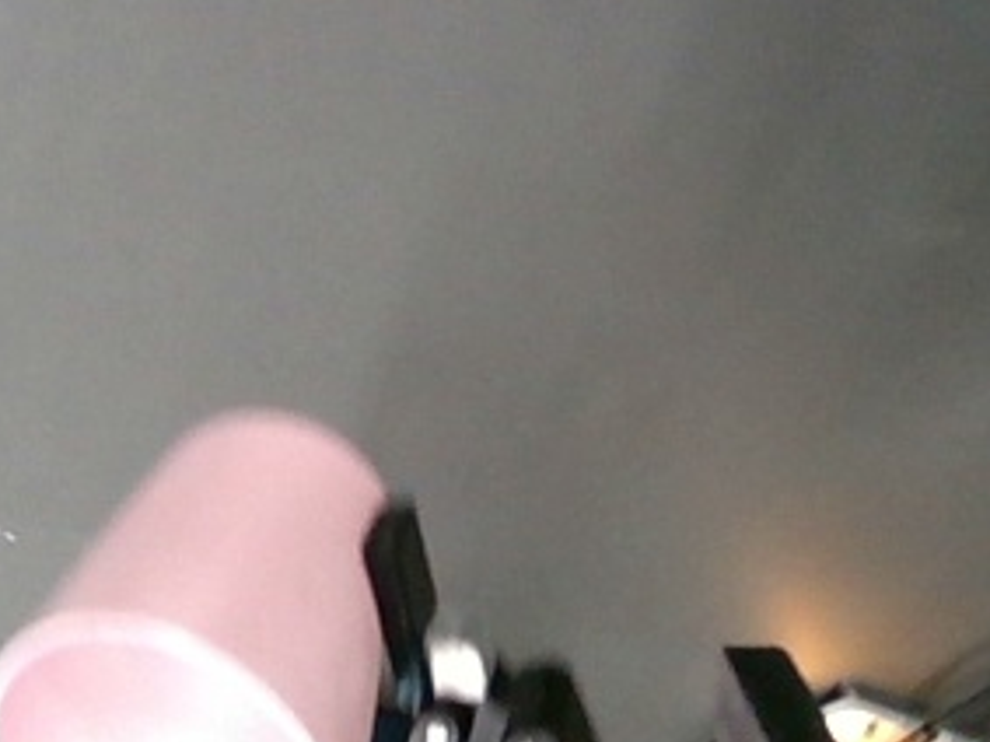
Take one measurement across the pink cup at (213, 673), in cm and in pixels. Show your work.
Real size ≈ 6.4 cm
Edge pixels: (9, 641), (372, 699)
Size in pixels = √((372 - 9)² + (699 - 641)²) = 368 px
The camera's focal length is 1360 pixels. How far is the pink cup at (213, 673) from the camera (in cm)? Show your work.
Distance from the camera = focal length · real size / size in pixels = 1360 · 6.4 / 368 = 23.7 cm
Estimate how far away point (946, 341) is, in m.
0.727
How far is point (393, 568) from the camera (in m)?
0.263
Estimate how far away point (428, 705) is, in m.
0.272
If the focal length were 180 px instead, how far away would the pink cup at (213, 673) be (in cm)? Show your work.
Distance from the camera = focal length · real size / size in pixels = 180 · 6.4 / 368 = 3.1 cm
